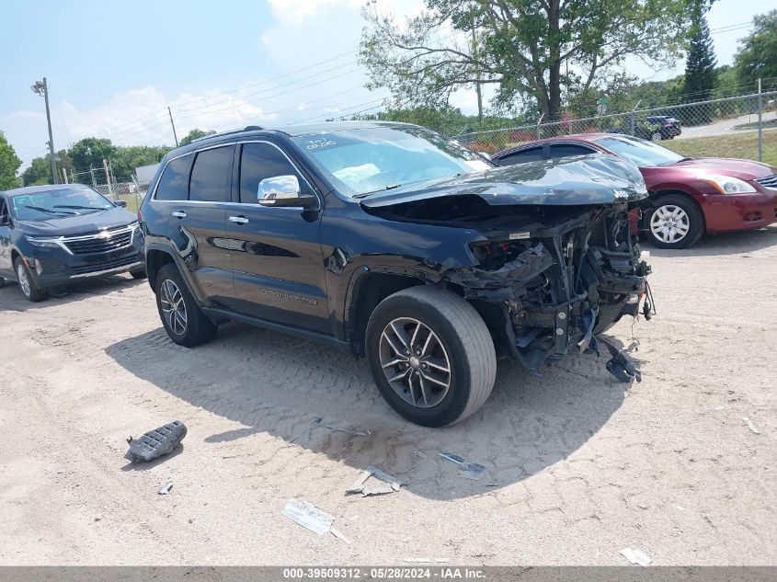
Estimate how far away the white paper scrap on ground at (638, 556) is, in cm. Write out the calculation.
Edge pixels: (624, 548), (647, 566)
Actual size ≈ 12.2 cm
Size in the image = √((647 - 624)² + (566 - 548)²) = 29 px
Focal length ≈ 620 px
Distance = focal length · actual size / size in the image = 620 · 12.2 / 29 = 260.8 cm
